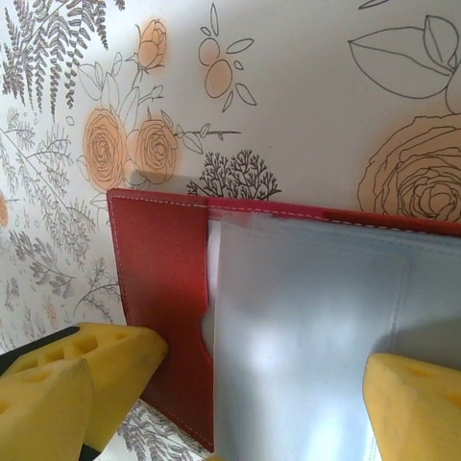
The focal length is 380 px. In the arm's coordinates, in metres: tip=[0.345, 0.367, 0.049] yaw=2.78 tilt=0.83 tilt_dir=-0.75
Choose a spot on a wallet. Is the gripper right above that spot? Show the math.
Wallet: pixel (303, 290)
Spot straight below the gripper: (291, 338)
Gap right in the picture ≈ 0.004 m
Gap up in the picture ≈ 0.015 m
Picture right, in the arm's axes = (cos(yaw), sin(yaw)) = (cos(2.78), sin(2.78)) = (-0.935, 0.354)
Picture up, in the arm's axes = (-sin(yaw), cos(yaw)) = (-0.354, -0.935)
Move = gap right * picture right + gap up * picture up = 0.004 * (-0.935, 0.354) + 0.015 * (-0.354, -0.935) = (-0.009, -0.013) m
Goal = tip + move = (0.345, 0.367) + (-0.009, -0.013) = (0.336, 0.354) m
Length of the move = sqrt((-0.009)^2 + (-0.013)^2) = 0.016 m
Lined up (within 0.02 m)? 0.016 < 0.02, so yes
